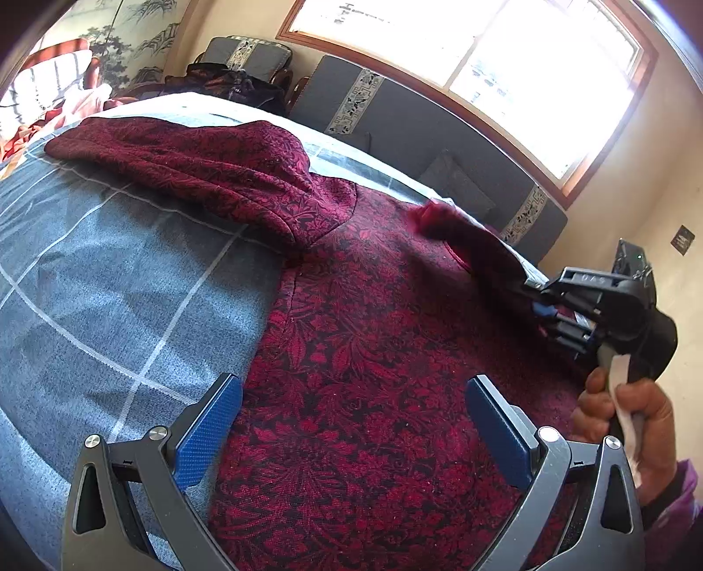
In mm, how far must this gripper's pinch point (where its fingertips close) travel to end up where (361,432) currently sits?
33

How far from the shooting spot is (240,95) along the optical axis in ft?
2.21

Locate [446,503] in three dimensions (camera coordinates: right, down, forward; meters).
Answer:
(0.047, 0.103, 0.101)

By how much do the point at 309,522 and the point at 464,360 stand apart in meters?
0.15

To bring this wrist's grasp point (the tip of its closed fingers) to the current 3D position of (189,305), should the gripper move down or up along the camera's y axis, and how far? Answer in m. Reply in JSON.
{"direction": "up", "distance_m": 0.031}

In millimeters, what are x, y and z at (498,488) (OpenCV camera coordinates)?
(87, 114, 115)

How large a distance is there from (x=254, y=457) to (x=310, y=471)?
0.081 feet

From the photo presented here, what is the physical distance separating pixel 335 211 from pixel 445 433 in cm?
19.1

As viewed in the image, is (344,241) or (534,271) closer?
(344,241)

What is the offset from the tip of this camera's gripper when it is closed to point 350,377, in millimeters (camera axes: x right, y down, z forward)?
(-1, 8, 12)

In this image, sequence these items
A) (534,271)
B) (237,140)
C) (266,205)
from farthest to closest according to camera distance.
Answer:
(534,271)
(237,140)
(266,205)

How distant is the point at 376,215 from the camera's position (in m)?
0.28

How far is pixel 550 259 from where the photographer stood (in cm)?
142.6

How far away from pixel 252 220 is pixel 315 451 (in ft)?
0.49

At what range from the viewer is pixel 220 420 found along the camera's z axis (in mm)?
86

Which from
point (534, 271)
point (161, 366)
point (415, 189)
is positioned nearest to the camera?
point (161, 366)

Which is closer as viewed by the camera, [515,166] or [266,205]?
[266,205]

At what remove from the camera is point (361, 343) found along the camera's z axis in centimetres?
16.1

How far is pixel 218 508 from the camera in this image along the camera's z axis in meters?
0.07

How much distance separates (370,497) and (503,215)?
4.729 feet

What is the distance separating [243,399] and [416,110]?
1.36m

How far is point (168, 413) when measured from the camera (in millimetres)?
96

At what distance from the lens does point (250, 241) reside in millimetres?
193

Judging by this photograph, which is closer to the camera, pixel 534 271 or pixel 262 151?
pixel 262 151

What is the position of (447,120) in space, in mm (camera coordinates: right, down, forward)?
(451, -847, 1032)

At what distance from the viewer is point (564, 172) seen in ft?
4.02

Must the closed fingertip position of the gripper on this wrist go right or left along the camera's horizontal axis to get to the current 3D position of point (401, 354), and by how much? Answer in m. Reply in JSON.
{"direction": "right", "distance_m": 0.031}
